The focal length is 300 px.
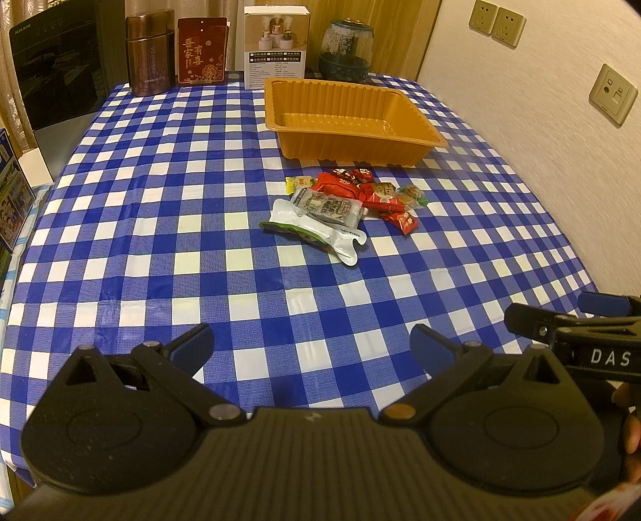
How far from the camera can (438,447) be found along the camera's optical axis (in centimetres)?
4.6

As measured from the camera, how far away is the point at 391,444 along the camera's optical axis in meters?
0.049

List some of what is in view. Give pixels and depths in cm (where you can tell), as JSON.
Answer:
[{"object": "red box", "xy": [202, 50], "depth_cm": 49.2}, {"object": "white pouch", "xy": [316, 232], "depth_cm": 31.3}, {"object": "white box", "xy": [277, 46], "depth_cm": 50.4}, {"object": "grey packet", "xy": [329, 206], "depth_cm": 33.8}, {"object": "glass jar", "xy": [346, 50]}, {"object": "empty orange plastic tray", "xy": [353, 142], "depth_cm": 39.5}]

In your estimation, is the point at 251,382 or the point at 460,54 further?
the point at 460,54

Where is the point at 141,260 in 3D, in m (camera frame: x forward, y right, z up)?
(0.278, -0.180, -0.008)

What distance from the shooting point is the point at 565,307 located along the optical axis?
1.030 feet

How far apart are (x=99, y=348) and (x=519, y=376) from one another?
0.297 m

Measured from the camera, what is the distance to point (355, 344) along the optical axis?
0.260m

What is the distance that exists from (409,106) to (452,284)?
1.136 feet

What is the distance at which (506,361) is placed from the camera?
75mm

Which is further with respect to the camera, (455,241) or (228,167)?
(228,167)

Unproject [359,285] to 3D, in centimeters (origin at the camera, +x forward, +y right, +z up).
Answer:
(30.1, 4.8, -3.3)

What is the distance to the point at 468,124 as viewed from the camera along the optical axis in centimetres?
62.9

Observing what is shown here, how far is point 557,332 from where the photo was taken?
115 millimetres

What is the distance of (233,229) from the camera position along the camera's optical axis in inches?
12.81

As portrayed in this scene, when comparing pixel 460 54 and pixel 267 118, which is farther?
pixel 460 54

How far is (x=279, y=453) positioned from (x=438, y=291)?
0.979 ft

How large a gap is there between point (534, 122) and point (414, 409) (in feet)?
2.142
